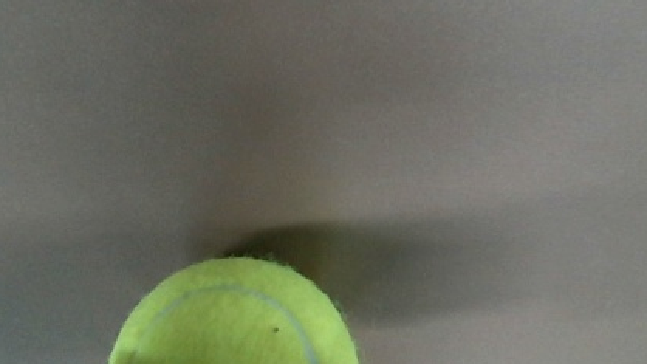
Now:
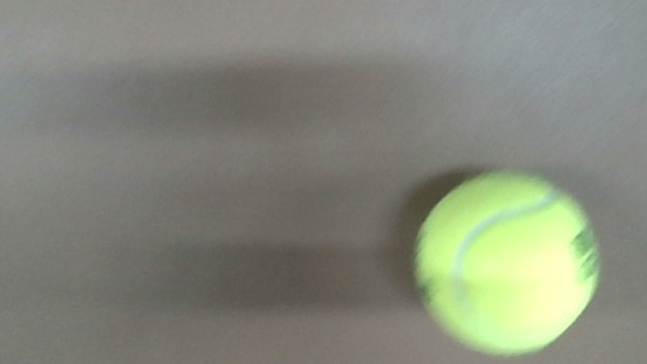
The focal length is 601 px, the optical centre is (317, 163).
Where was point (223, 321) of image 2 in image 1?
out of view
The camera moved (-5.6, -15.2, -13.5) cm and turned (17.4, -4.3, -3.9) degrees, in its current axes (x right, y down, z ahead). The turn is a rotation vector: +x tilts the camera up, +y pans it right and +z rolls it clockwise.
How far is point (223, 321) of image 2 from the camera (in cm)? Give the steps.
Same point in image 1: out of view, so can't triangulate
Estimated depth ≈ 29.5 cm
